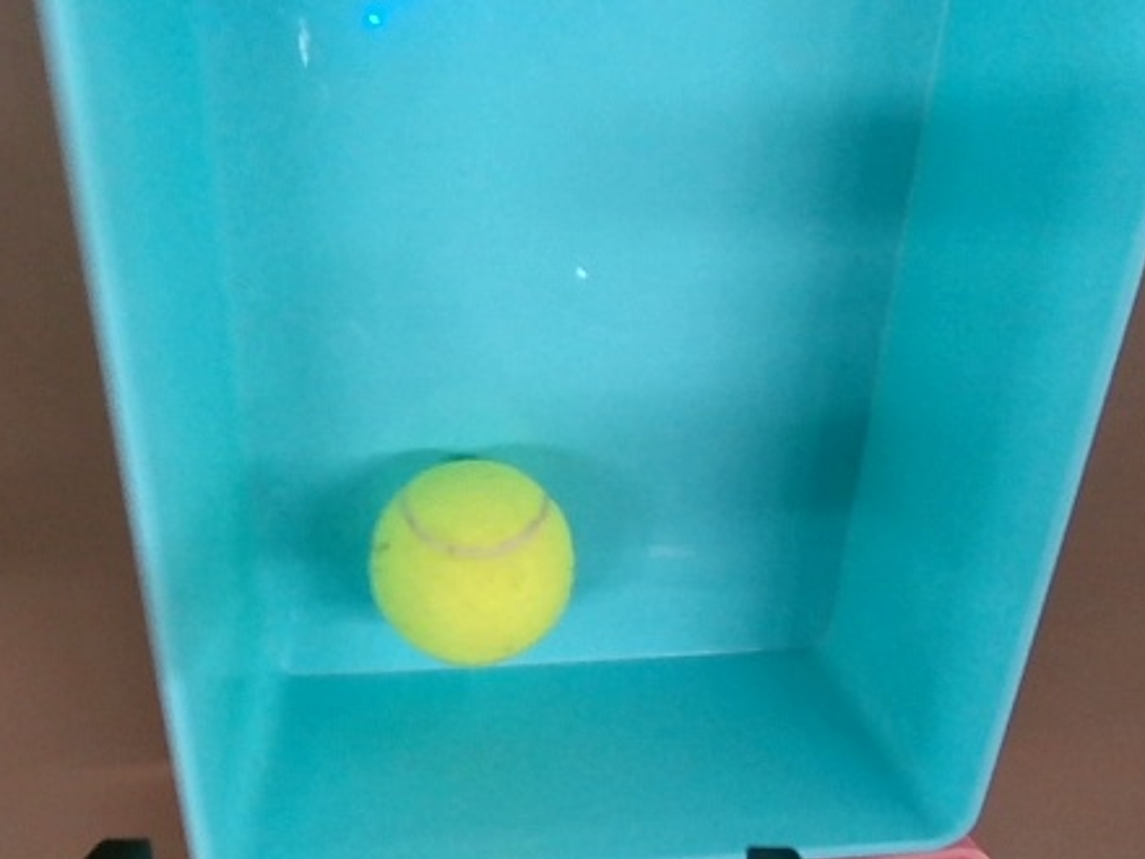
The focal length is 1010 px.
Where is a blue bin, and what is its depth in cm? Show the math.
Pixel: (1065, 368)
Edge pixels: (110, 391), (1104, 391)
Apparent size = 1104 − 110 = 994 px
Real size ≈ 23.7 cm
Distance from the camera = focal length × real size ÷ apparent size = 1010 × 23.7 ÷ 994 = 24.1 cm
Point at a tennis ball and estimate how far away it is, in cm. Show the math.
Pixel: (469, 563)
Edge pixels: (400, 635), (546, 489)
Apparent size = √((546 − 400)² + (635 − 489)²) = 206 px
Real size ≈ 6.3 cm
Distance from the camera = focal length × real size ÷ apparent size = 1010 × 6.3 ÷ 206 = 30.9 cm
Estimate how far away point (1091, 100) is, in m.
0.24
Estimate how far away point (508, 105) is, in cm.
28.8
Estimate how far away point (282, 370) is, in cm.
31.6
